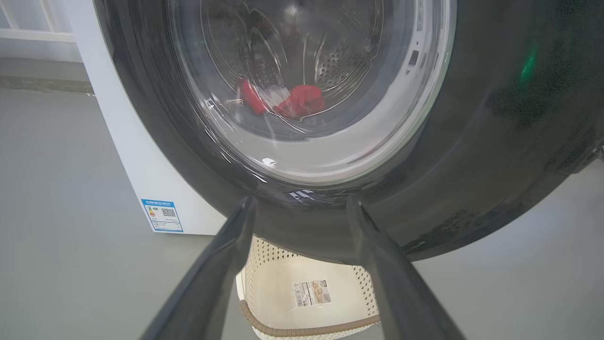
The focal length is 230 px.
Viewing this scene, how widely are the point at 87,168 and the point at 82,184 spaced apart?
66 millimetres

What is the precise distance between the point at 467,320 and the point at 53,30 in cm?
165.2

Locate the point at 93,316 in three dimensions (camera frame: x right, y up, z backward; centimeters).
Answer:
(-37.0, -24.1, -38.9)

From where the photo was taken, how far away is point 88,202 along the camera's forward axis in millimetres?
556

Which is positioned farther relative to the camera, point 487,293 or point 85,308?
point 487,293

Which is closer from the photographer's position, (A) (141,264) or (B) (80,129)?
(A) (141,264)

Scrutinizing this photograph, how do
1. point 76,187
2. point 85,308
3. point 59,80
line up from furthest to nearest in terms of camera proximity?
point 59,80 → point 76,187 → point 85,308

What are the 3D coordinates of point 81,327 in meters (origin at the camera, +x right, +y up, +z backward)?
(-0.380, -0.251, -0.373)

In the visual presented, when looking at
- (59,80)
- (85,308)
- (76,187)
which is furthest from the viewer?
(59,80)

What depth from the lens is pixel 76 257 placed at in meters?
0.46

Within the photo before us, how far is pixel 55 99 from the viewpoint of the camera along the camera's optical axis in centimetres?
84.0

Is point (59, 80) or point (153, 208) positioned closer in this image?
point (153, 208)

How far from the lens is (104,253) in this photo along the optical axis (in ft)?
1.57

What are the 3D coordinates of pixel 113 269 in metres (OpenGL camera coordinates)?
(-0.385, -0.180, -0.458)

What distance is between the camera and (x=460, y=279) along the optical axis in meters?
0.62

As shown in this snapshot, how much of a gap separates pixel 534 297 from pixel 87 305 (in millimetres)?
1082

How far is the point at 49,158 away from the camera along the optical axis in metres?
0.63

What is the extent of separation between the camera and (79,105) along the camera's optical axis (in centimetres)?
83.6

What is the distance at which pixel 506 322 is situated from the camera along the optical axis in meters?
0.54

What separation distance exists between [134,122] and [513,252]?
3.567ft

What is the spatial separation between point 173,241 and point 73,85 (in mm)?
861

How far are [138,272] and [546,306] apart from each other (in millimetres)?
1047

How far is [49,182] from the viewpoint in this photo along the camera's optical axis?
57.5 cm
